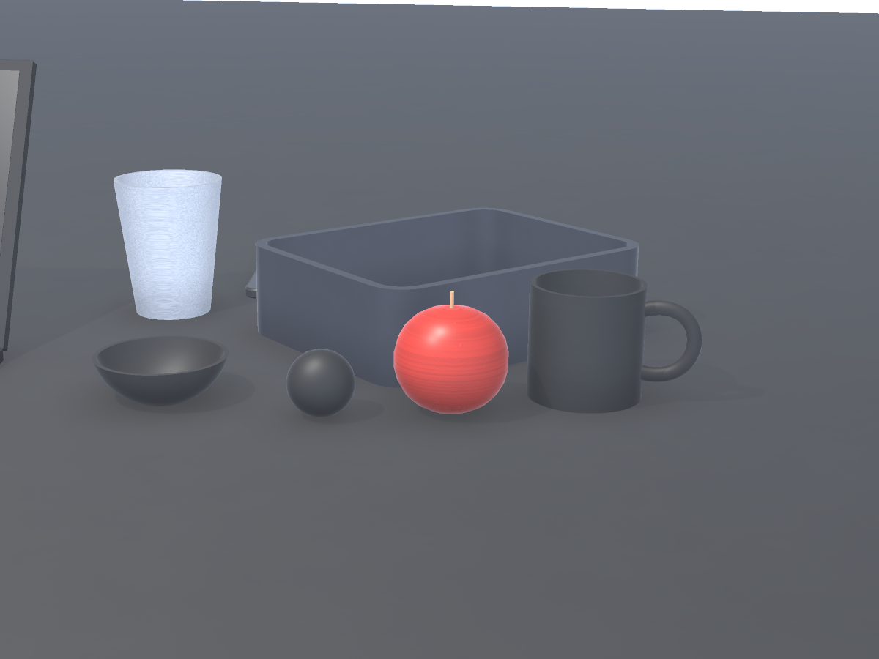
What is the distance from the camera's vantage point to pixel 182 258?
3.467ft

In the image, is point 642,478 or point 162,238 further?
point 162,238

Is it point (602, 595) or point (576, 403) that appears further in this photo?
point (576, 403)

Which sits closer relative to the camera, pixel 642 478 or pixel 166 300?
pixel 642 478

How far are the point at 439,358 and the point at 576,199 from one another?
2.505 ft

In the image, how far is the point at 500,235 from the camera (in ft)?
3.808

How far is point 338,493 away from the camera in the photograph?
74.9 centimetres

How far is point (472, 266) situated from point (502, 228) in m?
0.042

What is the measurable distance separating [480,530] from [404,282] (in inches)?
17.73

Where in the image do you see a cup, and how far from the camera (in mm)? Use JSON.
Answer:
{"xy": [170, 239], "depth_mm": 1048}

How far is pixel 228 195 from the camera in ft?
5.136

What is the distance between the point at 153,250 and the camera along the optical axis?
1.052m

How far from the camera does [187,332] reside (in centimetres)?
104.2

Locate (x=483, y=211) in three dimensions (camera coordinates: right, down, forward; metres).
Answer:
(0.037, -0.098, 1.162)

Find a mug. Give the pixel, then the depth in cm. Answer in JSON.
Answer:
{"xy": [596, 340], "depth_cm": 86.3}

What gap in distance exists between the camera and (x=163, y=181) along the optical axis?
1108 mm

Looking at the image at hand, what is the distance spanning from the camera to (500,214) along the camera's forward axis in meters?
1.156

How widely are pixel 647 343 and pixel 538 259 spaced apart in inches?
5.63

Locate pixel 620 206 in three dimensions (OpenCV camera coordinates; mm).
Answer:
(200, -136, 1532)
